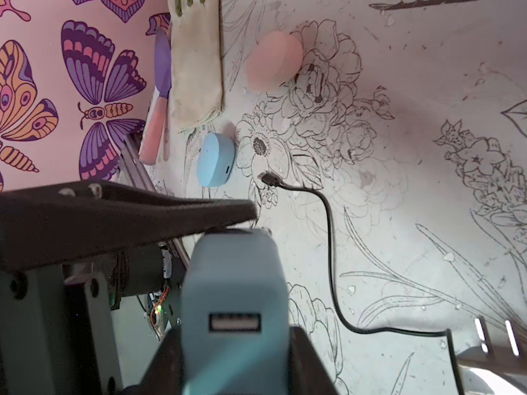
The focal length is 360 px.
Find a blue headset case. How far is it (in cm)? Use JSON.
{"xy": [217, 160], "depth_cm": 38.2}
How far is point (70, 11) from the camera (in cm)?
59.8
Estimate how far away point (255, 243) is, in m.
0.106
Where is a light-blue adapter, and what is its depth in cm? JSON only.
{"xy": [232, 286], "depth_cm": 8.4}
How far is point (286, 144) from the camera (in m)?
0.327
